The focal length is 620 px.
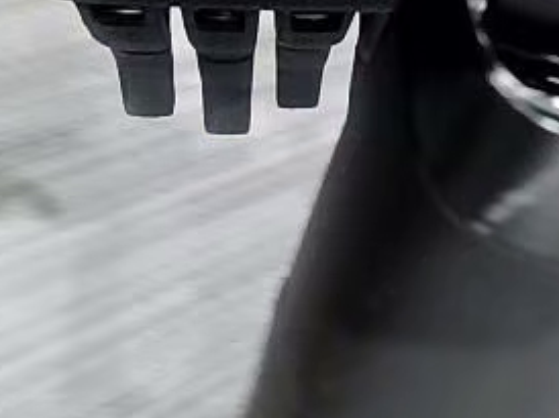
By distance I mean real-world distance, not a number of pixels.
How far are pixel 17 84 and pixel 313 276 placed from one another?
55.3 cm

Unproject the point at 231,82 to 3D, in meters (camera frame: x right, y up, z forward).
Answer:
(-0.012, 0.033, 0.160)

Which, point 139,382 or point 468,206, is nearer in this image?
point 468,206

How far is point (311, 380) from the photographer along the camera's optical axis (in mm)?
89

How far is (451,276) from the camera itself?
0.070m

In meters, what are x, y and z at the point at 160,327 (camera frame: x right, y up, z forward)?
(-0.113, -0.110, 0.617)

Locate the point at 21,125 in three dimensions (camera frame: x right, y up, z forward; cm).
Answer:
(-23.5, 7.7, 56.7)

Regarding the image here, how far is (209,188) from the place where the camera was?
63.0cm

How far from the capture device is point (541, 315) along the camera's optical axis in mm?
70

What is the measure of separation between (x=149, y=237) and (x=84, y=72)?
170 millimetres

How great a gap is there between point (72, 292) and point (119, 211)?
83 millimetres

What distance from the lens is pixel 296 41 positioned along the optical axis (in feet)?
0.428

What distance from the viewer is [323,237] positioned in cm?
8.3

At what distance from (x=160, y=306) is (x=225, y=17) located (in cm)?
52.4

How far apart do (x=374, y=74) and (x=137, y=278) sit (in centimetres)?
56.2

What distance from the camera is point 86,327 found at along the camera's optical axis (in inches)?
23.39

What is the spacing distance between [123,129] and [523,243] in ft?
1.862

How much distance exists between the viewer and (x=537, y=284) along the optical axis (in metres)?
0.067

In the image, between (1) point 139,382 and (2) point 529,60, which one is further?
(1) point 139,382

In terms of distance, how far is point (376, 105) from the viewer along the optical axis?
0.070 metres
